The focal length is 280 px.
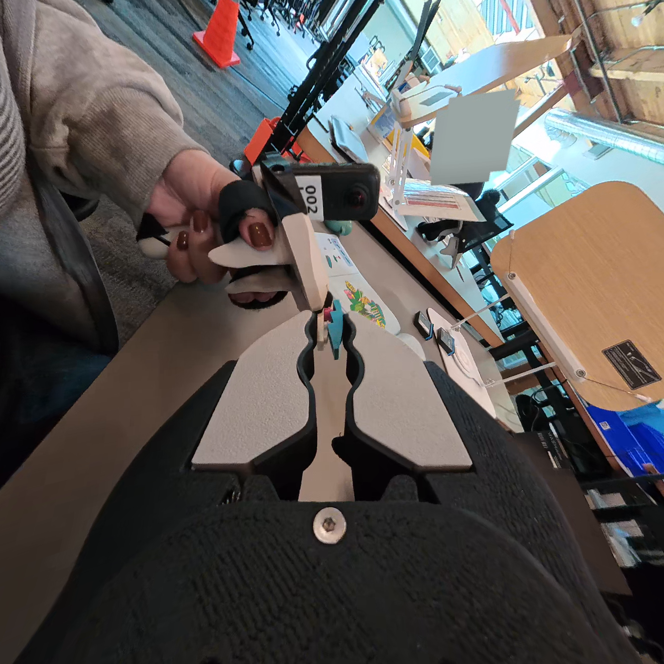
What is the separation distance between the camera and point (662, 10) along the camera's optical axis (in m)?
3.23

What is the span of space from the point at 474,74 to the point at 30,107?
59.6 cm

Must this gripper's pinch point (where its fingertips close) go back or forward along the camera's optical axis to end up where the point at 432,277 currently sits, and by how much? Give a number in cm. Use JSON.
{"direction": "forward", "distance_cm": 52.6}

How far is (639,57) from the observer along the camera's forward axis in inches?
147.23

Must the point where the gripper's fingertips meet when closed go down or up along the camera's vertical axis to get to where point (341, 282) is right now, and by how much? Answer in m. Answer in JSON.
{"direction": "up", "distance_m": 0.063}

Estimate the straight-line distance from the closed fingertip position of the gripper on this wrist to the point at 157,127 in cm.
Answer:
16.4

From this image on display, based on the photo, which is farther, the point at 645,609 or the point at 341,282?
the point at 645,609

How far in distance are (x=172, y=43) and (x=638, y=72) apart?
5.49 m

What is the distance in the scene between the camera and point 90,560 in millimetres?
49

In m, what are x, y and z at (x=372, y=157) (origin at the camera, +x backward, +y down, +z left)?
(-0.854, -0.536, -0.126)

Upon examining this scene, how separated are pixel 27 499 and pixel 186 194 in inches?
6.90

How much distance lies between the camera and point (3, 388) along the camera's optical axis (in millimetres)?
211

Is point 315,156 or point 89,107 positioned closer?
point 89,107

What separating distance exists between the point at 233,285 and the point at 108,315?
9.22 inches

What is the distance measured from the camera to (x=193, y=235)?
0.587 feet

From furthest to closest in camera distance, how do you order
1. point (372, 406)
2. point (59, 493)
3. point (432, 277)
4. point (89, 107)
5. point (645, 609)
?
point (645, 609) > point (432, 277) > point (89, 107) > point (59, 493) > point (372, 406)

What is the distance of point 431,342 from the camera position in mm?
529

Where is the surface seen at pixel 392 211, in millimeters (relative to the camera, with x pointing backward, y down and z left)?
(-621, -269, -135)

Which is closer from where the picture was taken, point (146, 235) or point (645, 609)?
point (146, 235)

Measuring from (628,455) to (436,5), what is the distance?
234.1cm

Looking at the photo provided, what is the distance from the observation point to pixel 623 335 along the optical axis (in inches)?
17.36

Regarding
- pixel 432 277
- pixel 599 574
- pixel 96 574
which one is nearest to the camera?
pixel 96 574

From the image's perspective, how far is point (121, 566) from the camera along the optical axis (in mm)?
48

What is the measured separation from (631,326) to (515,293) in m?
0.17

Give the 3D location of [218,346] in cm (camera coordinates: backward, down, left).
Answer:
(-21.4, 1.1, 8.7)

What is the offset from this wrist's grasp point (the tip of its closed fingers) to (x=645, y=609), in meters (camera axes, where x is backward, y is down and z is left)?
(-0.957, 1.106, -1.241)

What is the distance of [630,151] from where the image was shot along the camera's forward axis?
3.79 metres
